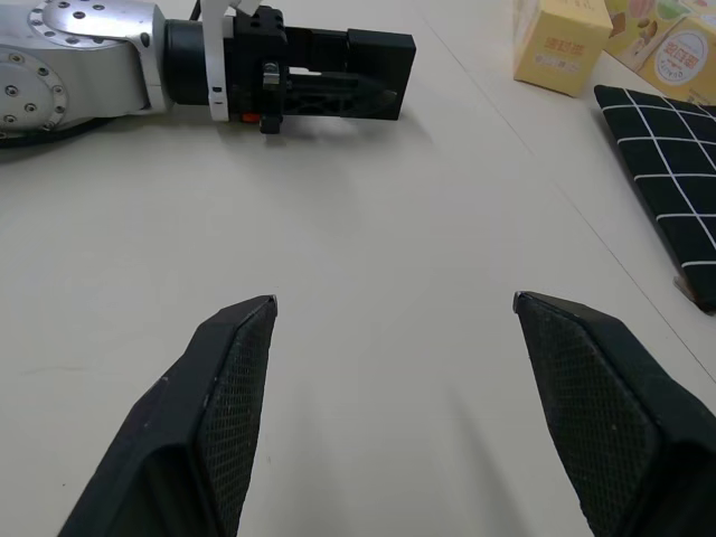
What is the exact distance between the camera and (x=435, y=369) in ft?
0.673

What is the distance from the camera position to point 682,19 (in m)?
0.421

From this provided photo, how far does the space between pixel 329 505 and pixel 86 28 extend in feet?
0.873

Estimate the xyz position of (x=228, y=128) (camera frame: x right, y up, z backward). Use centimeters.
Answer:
(-8.3, 9.5, -29.7)

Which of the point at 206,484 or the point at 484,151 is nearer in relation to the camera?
the point at 206,484

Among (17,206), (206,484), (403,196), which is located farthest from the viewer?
(403,196)

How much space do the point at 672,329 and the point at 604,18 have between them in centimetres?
27.8

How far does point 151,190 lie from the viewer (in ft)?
0.826

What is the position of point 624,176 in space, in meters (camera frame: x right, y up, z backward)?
(0.219, 0.074, -0.352)

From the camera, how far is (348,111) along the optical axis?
29.7cm

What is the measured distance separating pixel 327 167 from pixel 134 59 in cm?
12.6

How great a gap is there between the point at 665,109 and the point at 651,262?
0.162 meters

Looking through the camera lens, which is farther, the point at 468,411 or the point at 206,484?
the point at 468,411

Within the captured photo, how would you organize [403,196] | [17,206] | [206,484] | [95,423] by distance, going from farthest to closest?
[403,196]
[17,206]
[95,423]
[206,484]

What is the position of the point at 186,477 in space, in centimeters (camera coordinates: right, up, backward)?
(-2.2, -2.8, -5.9)

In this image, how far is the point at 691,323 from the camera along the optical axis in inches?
10.21

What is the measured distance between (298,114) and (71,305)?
176 millimetres

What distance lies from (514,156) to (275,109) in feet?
0.611

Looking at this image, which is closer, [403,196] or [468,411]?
[468,411]

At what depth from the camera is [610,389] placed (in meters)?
0.067

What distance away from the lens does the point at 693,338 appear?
0.830 ft

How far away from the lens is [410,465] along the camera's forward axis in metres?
0.174

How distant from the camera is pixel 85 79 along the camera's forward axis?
0.242 metres
